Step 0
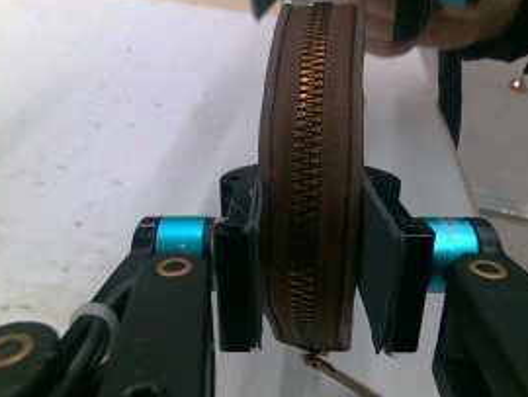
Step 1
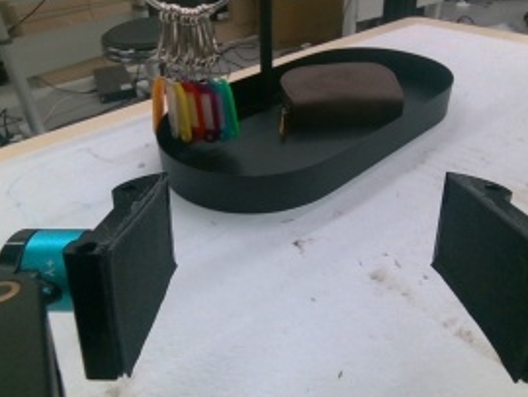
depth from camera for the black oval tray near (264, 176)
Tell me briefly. Maybe 26.4 centimeters.
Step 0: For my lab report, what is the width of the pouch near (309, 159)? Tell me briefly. My estimate is 2.2 centimeters.
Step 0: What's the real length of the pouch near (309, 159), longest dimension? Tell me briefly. 9.0 centimeters, roughly.
